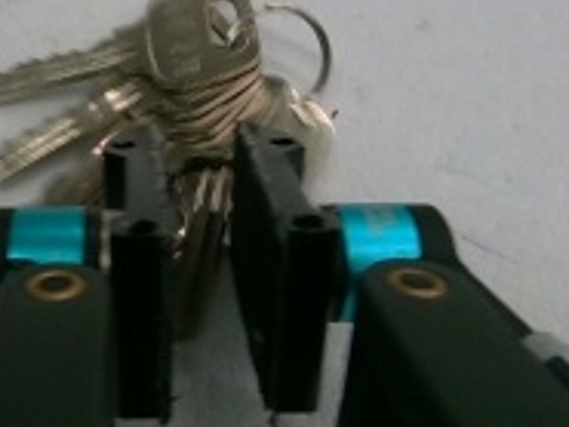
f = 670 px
> Measure how far point (376, 152) and point (429, 19) are from each other.
A: 33 millimetres B: 69 millimetres C: 16 millimetres D: 8 millimetres
A
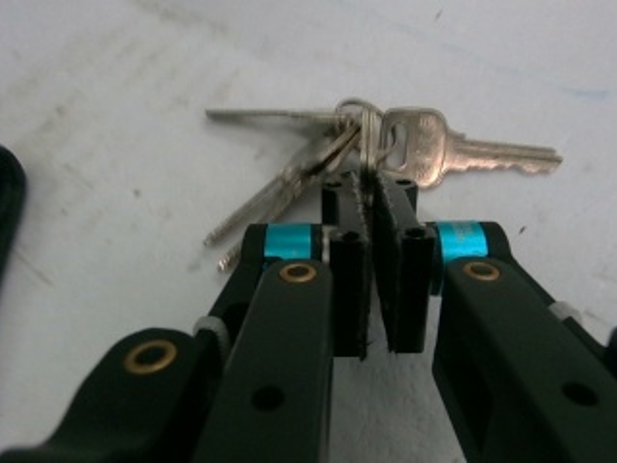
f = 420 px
> Measure how far point (533, 375) and point (571, 193) are from each other.
A: 55 millimetres B: 80 millimetres C: 38 millimetres D: 26 millimetres
B
